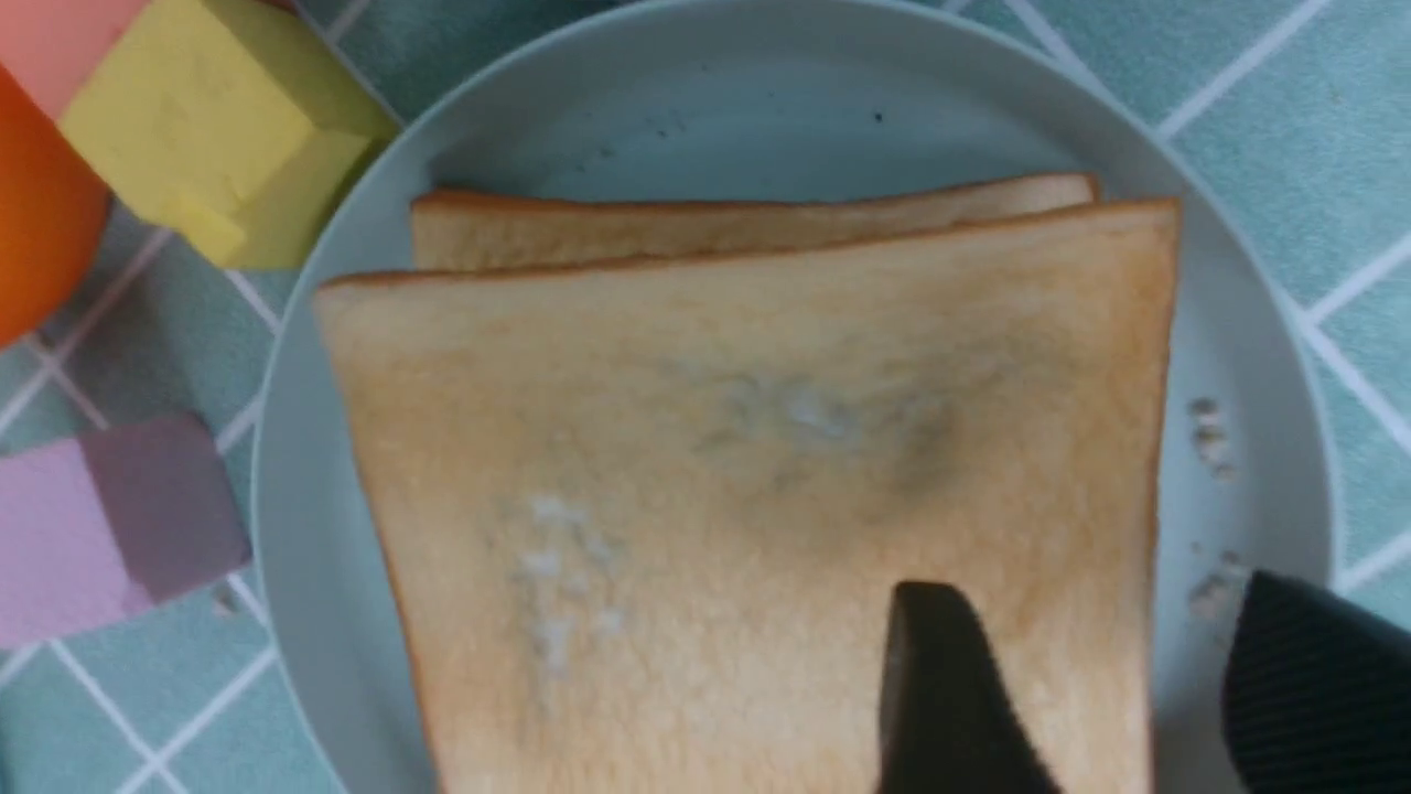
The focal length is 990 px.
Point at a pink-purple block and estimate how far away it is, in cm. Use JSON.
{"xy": [109, 530], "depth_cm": 17.4}
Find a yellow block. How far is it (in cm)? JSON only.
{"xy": [221, 119], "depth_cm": 14.9}
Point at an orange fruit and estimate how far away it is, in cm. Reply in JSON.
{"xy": [33, 221], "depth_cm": 17.5}
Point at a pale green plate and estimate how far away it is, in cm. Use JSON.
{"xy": [772, 109], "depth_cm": 17.5}
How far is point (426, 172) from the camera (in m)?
0.173
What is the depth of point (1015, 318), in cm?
13.7
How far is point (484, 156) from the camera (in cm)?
17.9
